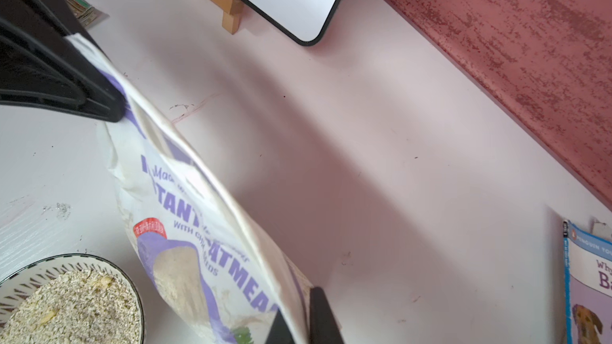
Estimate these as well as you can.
fingertip-to-breakfast bowl at <18, 280> lateral offset:
Left 20 cm
forward gripper travel left to the breakfast bowl at <18, 280>:
7 cm
